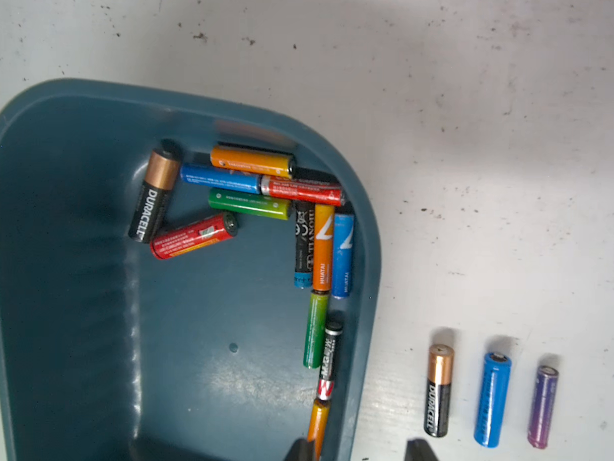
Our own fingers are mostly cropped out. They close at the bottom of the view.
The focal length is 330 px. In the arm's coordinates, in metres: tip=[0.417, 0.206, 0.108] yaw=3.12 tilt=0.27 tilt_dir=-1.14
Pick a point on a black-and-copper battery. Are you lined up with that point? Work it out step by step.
Black-and-copper battery: pixel (439, 389)
Where the gripper would land: (363, 387)
Error right in the picture ≈ 0.037 m
Error up in the picture ≈ -0.028 m
Picture right, in the arm's axes = (cos(yaw), sin(yaw)) = (cos(3.12), sin(3.12)) = (-1.000, 0.022)
Picture up, in the arm's axes = (-sin(yaw), cos(yaw)) = (-0.022, -1.000)
Move = error right · picture right + error up · picture up = 0.037 · (-1.000, 0.022) + (-0.028) · (-0.022, -1.000) = (-0.036, 0.029) m
Goal = tip + move = (0.417, 0.206) + (-0.036, 0.029) = (0.381, 0.235) m
Length of the move = √((-0.036)² + 0.029²) = 0.046 m
Lined up (within 0.02 m)? 0.046 ≥ 0.02, so no
